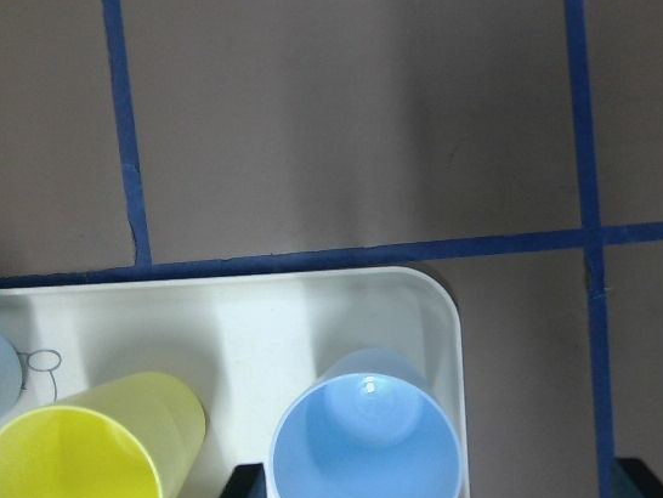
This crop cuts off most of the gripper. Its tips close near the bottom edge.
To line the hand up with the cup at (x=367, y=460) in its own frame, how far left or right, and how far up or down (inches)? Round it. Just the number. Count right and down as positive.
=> -1, 2
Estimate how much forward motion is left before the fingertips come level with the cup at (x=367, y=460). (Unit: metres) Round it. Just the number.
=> 0.12
